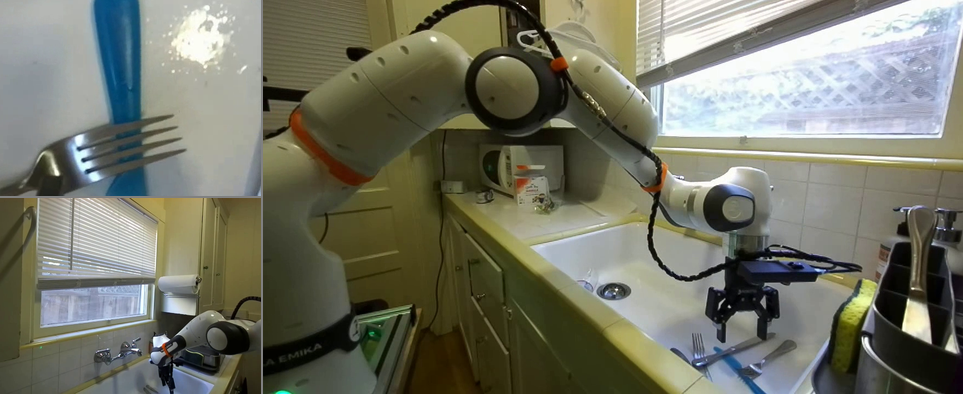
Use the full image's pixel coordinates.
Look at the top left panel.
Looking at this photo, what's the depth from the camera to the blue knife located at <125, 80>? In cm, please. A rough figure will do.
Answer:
23 centimetres
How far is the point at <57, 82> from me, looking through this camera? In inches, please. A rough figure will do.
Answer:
9 inches
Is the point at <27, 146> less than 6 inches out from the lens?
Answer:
nope
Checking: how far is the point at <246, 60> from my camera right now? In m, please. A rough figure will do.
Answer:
0.25 metres
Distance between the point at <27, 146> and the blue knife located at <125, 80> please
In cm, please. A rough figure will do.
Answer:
6 centimetres
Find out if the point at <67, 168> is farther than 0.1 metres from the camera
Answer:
yep
